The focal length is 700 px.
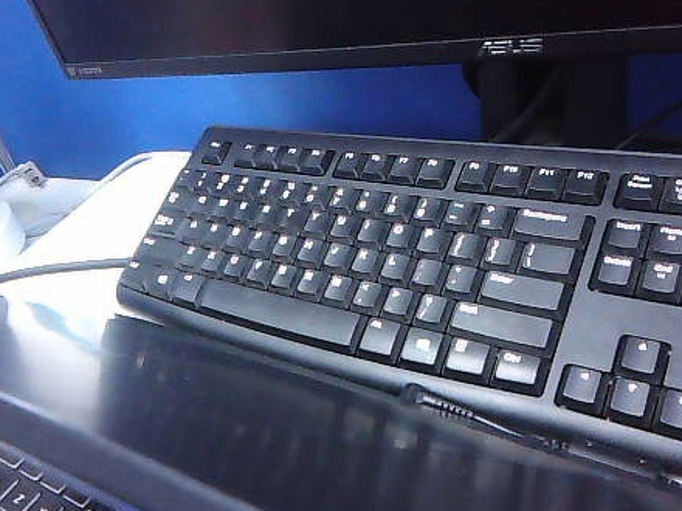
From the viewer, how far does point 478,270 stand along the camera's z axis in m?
0.355

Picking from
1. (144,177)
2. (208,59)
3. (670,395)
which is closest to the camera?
(670,395)

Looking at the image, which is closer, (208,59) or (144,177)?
(208,59)

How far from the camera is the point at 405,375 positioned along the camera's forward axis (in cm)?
34.5

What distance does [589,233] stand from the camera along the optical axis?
344 mm

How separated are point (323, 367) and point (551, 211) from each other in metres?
0.140

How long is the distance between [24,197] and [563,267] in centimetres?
68.3

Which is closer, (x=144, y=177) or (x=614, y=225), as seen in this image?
(x=614, y=225)

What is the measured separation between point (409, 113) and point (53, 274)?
0.948 feet

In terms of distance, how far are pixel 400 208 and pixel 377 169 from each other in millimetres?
35

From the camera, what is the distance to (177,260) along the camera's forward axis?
45.0 centimetres

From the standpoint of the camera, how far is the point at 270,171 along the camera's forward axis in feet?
1.510

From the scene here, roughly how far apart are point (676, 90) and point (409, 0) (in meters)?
0.178

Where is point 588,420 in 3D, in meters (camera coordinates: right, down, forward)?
(0.103, 0.069, 0.302)

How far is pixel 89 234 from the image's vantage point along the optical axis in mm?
558

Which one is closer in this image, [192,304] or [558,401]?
[558,401]

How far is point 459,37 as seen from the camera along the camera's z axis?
33.0 cm

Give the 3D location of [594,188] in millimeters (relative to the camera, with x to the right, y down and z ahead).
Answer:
(124, -33, 353)

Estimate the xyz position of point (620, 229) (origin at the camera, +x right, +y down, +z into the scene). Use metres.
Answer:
(0.131, -0.012, 0.337)

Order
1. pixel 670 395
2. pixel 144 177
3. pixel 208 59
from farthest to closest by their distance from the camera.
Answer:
pixel 144 177 > pixel 208 59 > pixel 670 395

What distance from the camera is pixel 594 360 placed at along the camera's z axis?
313 millimetres

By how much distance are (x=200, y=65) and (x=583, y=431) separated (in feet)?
0.936

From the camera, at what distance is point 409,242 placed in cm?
38.1
